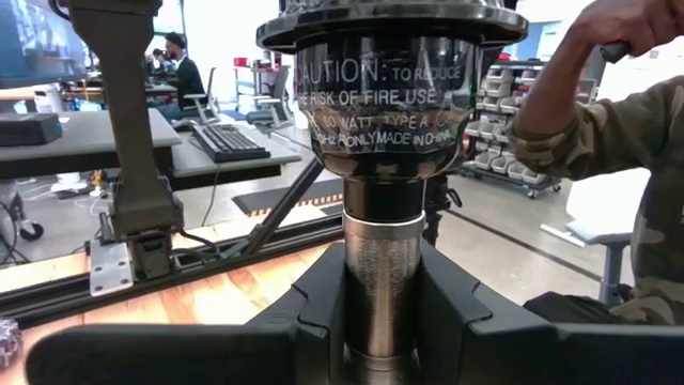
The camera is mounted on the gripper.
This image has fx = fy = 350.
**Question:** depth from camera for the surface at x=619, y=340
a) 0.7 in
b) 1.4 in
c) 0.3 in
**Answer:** b

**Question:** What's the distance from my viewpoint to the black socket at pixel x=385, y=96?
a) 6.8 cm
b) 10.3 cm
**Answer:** a

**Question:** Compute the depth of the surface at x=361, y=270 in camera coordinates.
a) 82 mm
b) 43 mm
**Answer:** a

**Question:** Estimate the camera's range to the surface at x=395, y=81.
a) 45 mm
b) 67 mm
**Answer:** b

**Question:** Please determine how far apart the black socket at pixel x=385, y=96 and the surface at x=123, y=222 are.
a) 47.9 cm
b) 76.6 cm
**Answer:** a

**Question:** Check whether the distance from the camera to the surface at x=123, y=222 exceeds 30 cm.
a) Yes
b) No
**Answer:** a

